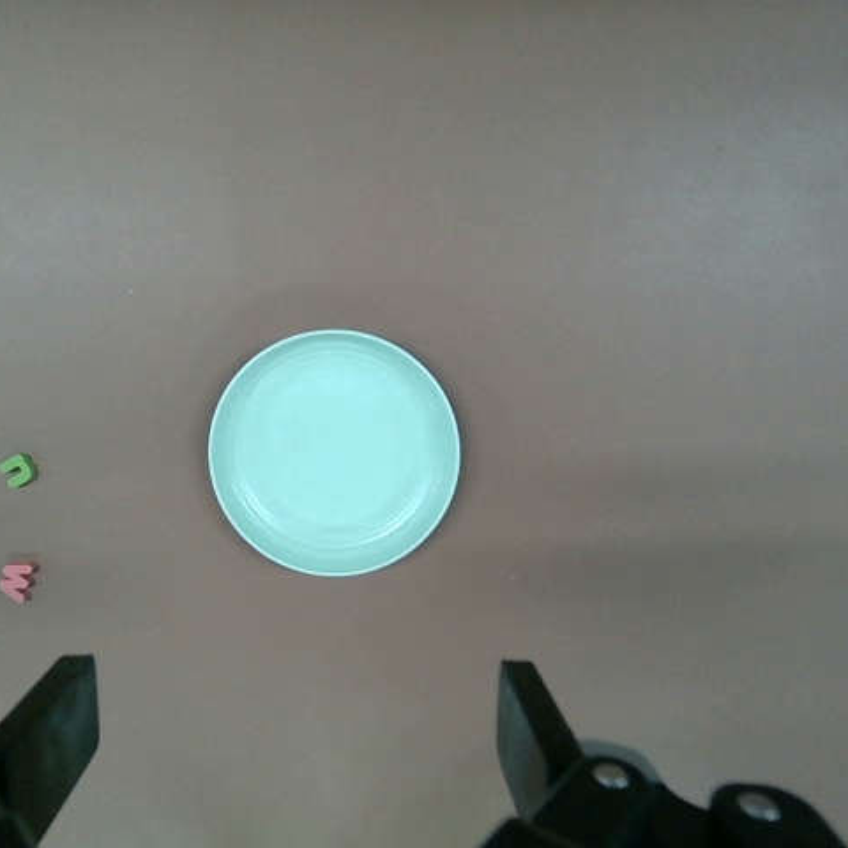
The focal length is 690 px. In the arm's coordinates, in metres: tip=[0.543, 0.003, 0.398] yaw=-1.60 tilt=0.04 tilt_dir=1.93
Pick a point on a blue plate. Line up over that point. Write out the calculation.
Blue plate: at (334, 431)
Going straight down, the gripper lands at: (348, 436)
Error right in the image ≈ -0.010 m
Error up in the image ≈ 0.004 m
Image right, in the arm's axes = (cos(yaw), sin(yaw)) = (cos(-1.60), sin(-1.60)) = (-0.029, -1.000)
Image up, in the arm's axes = (-sin(yaw), cos(yaw)) = (1.000, -0.029)
Move = error right * image right + error up * image up = -0.010 * (-0.029, -1.000) + 0.004 * (1.000, -0.029) = (0.004, 0.010) m
New position = tip + move = (0.543, 0.003) + (0.004, 0.010) = (0.547, 0.013) m
Length of the move = sqrt(0.004^2 + 0.010^2) = 0.011 m
Lined up before the move (within 0.02 m)? 0.011 < 0.02, so yes
